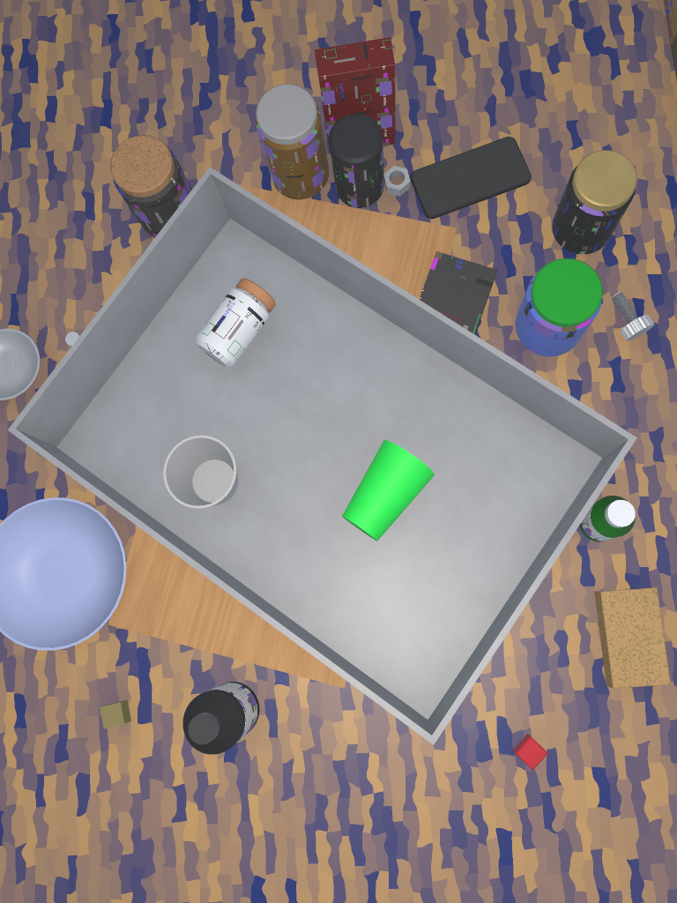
Q: How far from the camera would you say the spot at <256, 382> is? Answer in centimeters. Format: JSON
A: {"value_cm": 106.2}
Q: Estimate depth: the bottle at <608, 518>. Answer in centimeters. Format: JSON
A: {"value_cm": 90.1}
Q: Please determine how far apart the nut at <393, 174> and the can at <357, 160> are. Answer in centimeters. Format: JSON
A: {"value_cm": 12.6}
Q: The bowl at <58, 573> — depth? Answer in centimeters. Format: JSON
A: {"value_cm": 103.4}
Q: dist the bowl at <58, 573> to the bottle at <608, 518>? Answer in centimeters. Format: JSON
A: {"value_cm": 67.5}
Q: If I'm looking through this camera, how far away is the nut at <393, 174>? Answer in centimeters. Format: JSON
A: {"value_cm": 109.5}
Q: At what distance from the camera does the can at <357, 160> appear? Answer in centimeters. Format: JSON
A: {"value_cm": 98.2}
